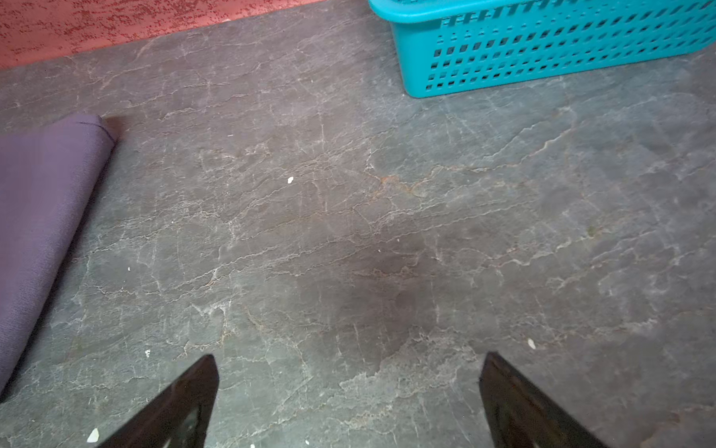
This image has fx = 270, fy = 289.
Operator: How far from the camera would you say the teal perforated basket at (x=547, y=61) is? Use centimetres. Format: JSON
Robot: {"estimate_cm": 25.3}
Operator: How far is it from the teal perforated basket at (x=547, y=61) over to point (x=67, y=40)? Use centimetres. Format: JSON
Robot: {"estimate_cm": 68.3}
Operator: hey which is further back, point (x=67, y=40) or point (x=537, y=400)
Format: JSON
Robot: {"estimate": "point (x=67, y=40)"}
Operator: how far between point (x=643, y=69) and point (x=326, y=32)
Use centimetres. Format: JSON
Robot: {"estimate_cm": 34.3}
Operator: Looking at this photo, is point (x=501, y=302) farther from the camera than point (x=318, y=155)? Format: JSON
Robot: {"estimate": false}
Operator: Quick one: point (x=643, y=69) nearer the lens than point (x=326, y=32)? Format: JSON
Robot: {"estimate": true}
